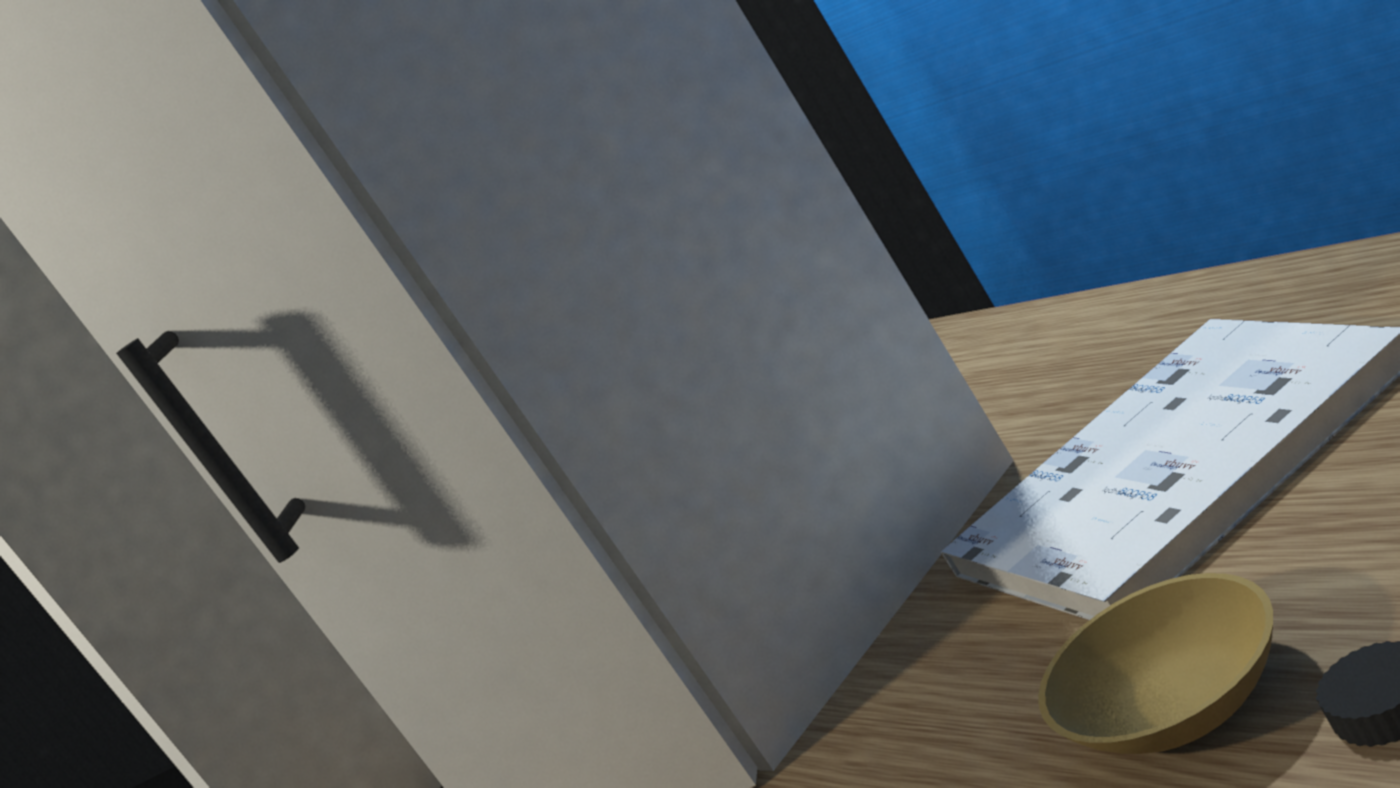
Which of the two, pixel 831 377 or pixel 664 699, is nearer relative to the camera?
pixel 664 699

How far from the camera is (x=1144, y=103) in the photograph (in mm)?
1222

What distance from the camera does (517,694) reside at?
0.782 meters

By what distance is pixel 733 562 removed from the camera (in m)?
0.800

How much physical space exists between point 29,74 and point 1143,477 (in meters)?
0.522

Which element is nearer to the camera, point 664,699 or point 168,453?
point 664,699

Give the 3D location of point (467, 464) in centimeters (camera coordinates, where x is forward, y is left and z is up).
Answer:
(73.9, 10.1, -3.1)

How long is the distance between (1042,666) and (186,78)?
1.435 ft

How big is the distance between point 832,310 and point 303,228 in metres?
0.284

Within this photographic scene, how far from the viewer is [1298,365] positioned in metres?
0.808

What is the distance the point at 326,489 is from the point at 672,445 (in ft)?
0.518

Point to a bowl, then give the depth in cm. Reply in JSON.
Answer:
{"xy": [1160, 665], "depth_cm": 68.6}

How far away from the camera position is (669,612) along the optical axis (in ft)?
2.533

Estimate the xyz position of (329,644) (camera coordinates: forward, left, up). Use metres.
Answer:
(0.958, 0.209, -0.141)

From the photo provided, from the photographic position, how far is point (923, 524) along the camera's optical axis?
0.884 metres

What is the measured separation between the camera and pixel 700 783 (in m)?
0.792

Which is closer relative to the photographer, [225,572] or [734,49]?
[734,49]

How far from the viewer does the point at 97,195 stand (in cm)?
70.7
